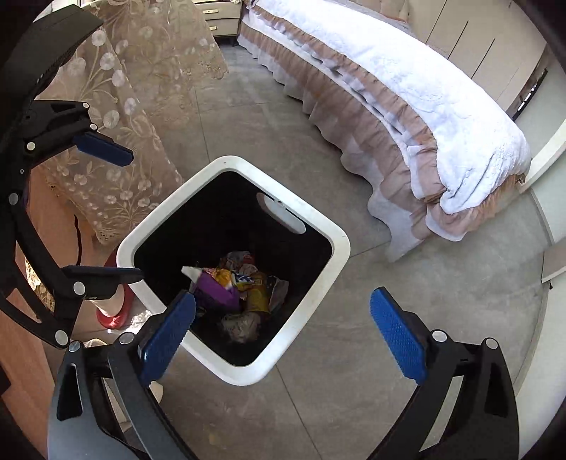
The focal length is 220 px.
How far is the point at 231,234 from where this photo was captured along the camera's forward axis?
0.429 meters

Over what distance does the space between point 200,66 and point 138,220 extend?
1.210 feet

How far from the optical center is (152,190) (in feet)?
1.049

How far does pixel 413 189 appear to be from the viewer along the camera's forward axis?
35.7 cm

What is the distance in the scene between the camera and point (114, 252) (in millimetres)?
394

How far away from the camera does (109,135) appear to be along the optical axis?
18.9cm

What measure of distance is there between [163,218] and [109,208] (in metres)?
0.167

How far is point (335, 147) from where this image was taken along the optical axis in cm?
75.7

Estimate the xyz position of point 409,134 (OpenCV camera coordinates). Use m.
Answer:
(0.270, -0.209, 0.375)

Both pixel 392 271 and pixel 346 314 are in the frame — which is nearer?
pixel 346 314

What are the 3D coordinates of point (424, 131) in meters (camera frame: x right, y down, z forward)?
(0.286, -0.203, 0.338)

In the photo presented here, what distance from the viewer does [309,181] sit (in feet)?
2.159

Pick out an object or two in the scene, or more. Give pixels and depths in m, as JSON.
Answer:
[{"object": "bed", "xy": [406, 88], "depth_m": 0.344}]

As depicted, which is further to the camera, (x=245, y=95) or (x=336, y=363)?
(x=245, y=95)

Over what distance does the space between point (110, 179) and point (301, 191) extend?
0.506 m

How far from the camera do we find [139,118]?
22.1 centimetres

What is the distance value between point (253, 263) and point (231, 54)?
4.924 feet

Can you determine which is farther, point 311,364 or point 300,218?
point 311,364
